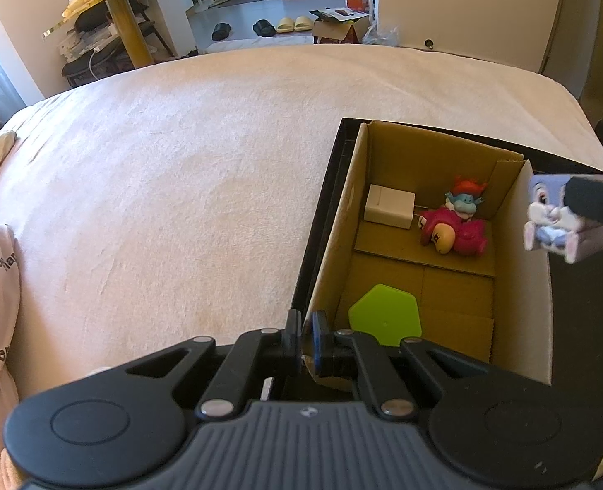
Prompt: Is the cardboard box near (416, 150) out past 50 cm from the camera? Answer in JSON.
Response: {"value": false}

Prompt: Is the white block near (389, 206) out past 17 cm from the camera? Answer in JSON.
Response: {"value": true}

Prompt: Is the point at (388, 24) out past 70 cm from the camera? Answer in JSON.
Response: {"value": true}

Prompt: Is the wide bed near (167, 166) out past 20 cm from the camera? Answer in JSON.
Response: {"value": true}

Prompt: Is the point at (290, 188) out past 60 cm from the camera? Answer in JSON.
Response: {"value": false}

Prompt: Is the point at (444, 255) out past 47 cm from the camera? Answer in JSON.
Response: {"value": false}

